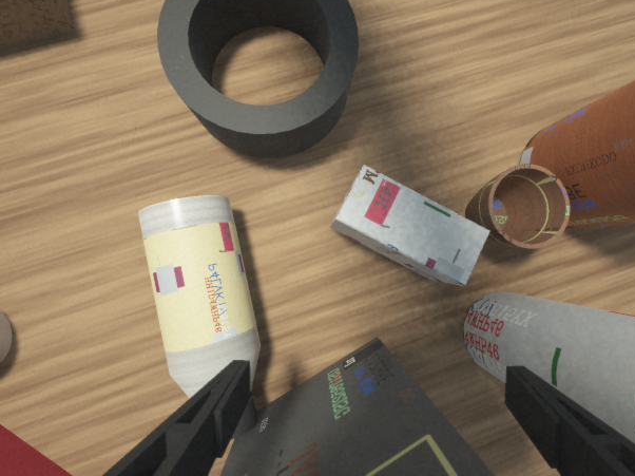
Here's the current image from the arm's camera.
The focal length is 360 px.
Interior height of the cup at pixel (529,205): 4.6cm
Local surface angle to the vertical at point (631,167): 0 deg
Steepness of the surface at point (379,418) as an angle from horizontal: 90 deg
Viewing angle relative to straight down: 3 deg
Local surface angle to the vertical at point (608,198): 0 deg
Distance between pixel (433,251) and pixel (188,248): 12.4cm
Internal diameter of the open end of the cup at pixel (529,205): 4.2cm
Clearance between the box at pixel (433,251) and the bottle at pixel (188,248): 5.5cm
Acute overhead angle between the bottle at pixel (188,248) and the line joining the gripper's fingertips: 76 deg
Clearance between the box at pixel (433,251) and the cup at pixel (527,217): 0.6cm
